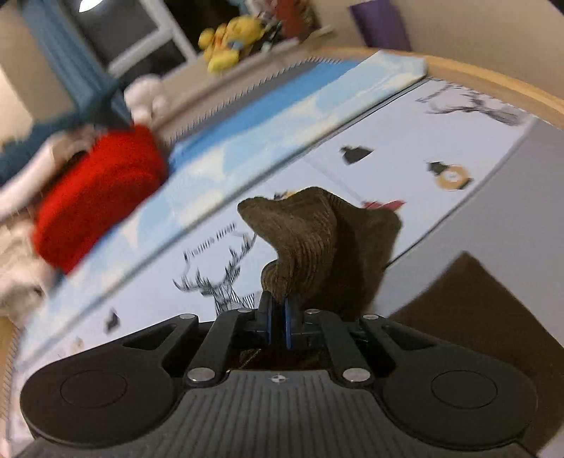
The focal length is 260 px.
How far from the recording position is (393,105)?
49.2 cm

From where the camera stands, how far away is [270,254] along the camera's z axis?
0.382 metres

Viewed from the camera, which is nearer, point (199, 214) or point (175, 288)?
point (175, 288)

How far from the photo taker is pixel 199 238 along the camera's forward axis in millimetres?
494

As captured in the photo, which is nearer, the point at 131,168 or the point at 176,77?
the point at 131,168

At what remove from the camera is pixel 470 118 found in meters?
0.364

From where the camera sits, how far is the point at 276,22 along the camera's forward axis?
0.988 meters

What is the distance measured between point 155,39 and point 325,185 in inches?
74.67

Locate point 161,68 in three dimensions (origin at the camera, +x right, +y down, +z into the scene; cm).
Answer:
(-85.7, -124.9, 150.2)

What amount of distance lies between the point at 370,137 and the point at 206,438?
51.1 cm

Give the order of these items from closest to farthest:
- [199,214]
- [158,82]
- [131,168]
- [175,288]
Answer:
[175,288] < [199,214] < [131,168] < [158,82]

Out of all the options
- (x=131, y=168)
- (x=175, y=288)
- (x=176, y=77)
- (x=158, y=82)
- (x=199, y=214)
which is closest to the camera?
(x=175, y=288)

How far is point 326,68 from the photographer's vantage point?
0.820 m

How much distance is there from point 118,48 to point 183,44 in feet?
1.627

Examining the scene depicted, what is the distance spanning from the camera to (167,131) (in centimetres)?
105.5

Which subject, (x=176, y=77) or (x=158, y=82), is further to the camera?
(x=176, y=77)

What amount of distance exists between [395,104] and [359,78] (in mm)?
205

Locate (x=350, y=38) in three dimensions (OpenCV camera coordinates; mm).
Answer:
(340, -929, 929)

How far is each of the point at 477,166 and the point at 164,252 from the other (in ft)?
1.999

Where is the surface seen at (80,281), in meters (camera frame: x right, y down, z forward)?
(-0.626, 0.138, 0.657)

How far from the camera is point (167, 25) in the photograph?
1.296 metres

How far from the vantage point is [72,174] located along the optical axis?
64.0 centimetres

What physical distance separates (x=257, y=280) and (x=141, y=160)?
588mm
